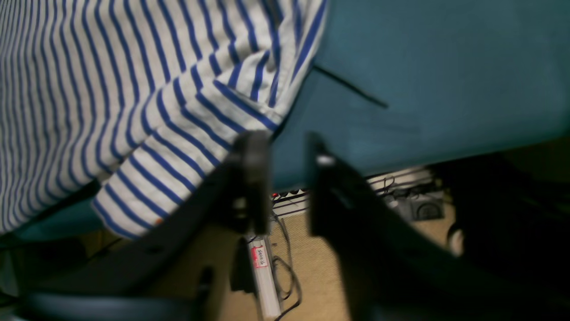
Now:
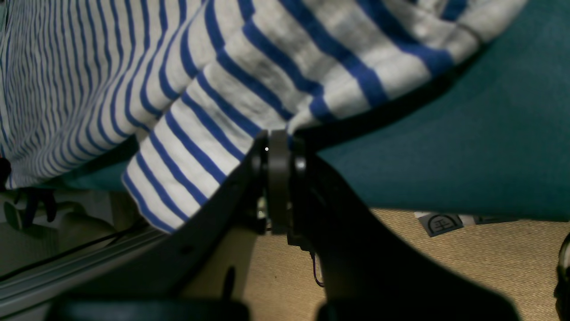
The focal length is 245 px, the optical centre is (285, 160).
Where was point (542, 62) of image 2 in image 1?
[308, 116]
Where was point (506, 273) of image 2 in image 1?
hidden
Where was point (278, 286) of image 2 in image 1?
out of view
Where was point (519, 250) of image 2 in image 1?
hidden
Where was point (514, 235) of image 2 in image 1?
hidden
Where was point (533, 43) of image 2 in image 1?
[304, 109]
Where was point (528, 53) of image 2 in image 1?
[303, 113]
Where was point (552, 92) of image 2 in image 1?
[313, 126]
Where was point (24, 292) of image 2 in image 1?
out of view
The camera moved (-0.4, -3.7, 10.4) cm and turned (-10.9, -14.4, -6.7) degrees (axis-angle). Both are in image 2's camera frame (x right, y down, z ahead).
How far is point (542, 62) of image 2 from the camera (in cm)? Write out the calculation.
In image 1: (308, 116)
Lens distortion: small
With the camera's turn undone = (308, 116) rotated by (10.9, 14.4, 6.7) degrees = (385, 68)
Shift in x = 385 - 542 = -157 px
Pixels from centre = 385 - 285 = 100 px
Depth = (focal length × move right - pixels from centre × move ahead) / shift = (245 × (-0.4) - 100 × 10.4) / (-157) = (-98 - 1040) / (-157) = -1138 / (-157) = 7.2 cm
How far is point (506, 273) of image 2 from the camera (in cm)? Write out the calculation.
In image 1: hidden, so can't triangulate
Depth by eye ≈ 65.5 cm
